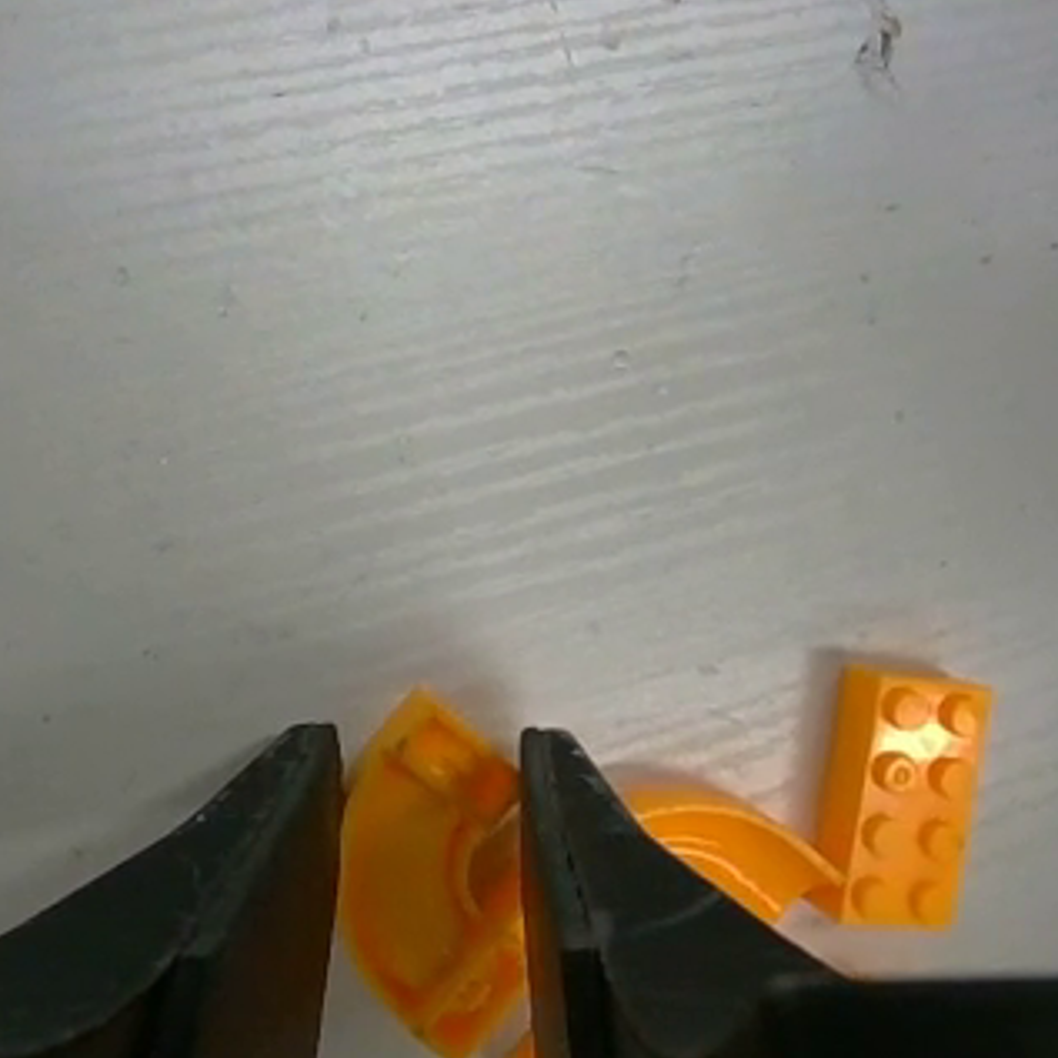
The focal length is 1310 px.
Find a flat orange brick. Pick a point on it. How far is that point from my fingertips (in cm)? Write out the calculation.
Where the fingertips would meet: pixel (447, 758), depth ≈ 14.9 cm
Flat orange brick: pixel (902, 792), depth ≈ 16.2 cm
Forward = object depth - fingertip depth = 16.2 - 14.9 = 1.3 cm
Right of the fingertips ≈ 5.6 cm
Down from the fingertips ≈ 0.6 cm
Straight-line distance = √(forward² + right² + down²) = √(1.3² + 5.6² + 0.6²) = 5.8 cm
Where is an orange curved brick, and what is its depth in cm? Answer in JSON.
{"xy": [435, 892], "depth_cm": 15.2}
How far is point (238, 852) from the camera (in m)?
0.104
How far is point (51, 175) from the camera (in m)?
0.139
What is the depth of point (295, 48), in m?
0.144
